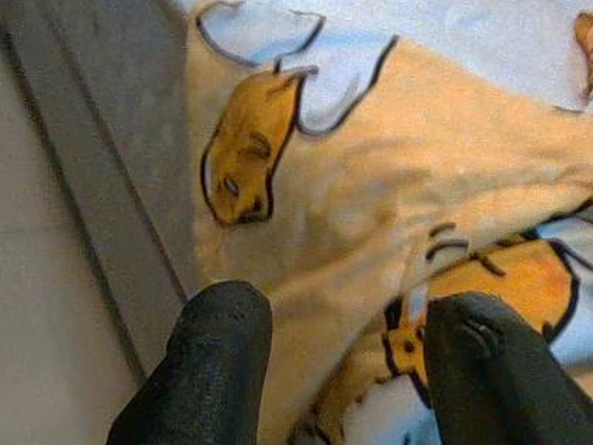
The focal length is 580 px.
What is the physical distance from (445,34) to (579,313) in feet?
1.50

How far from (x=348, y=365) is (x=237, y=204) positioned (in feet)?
0.62

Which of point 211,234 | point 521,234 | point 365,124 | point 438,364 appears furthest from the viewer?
point 211,234

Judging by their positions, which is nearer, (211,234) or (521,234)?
(521,234)

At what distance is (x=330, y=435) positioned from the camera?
1.367ft

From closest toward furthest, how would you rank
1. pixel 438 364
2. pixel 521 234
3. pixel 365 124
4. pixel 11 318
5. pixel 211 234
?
pixel 438 364
pixel 521 234
pixel 365 124
pixel 211 234
pixel 11 318

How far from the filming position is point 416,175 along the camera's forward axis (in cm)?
43.3

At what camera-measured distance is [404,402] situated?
14.08 inches

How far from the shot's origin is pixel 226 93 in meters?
0.56

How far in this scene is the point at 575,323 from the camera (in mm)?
362

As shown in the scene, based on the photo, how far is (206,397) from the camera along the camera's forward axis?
0.216 feet

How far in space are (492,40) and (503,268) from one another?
1.530ft

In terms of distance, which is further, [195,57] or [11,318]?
[11,318]

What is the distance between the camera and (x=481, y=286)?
0.39 meters

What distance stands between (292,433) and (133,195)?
1.643 feet

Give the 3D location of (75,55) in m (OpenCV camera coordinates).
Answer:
(-0.365, -0.274, 0.972)

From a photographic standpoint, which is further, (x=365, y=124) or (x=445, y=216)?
(x=365, y=124)

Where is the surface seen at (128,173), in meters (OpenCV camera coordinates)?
(-0.241, -0.069, 0.838)

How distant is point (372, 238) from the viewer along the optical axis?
0.43 metres

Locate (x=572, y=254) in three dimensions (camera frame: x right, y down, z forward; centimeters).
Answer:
(19.6, 2.3, 40.4)

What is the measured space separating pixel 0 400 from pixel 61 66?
58.6 cm

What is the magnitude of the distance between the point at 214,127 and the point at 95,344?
1.652 feet

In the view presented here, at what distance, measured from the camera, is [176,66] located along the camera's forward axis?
0.67 meters
